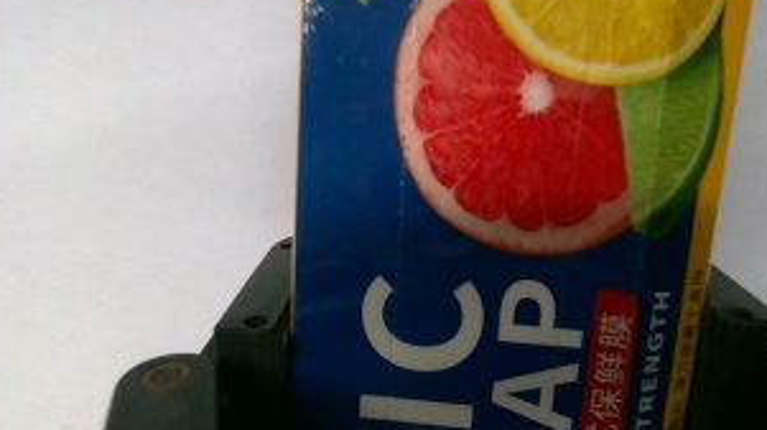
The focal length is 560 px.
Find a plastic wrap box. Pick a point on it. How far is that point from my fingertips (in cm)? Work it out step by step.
Where the fingertips would meet: at (471, 261), depth ≈ 11.2 cm
Plastic wrap box: at (513, 306), depth ≈ 6.8 cm
Ahead = object depth - fingertip depth = 6.8 - 11.2 = -4.4 cm
Right of the fingertips ≈ 0.2 cm
Down from the fingertips ≈ 0.3 cm
Total distance = √(ahead² + right² + down²) = √((-4.4)² + 0.2² + 0.3²) = 4.4 cm
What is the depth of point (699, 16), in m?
0.060
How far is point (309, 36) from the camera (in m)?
0.065
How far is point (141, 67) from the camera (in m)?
0.143
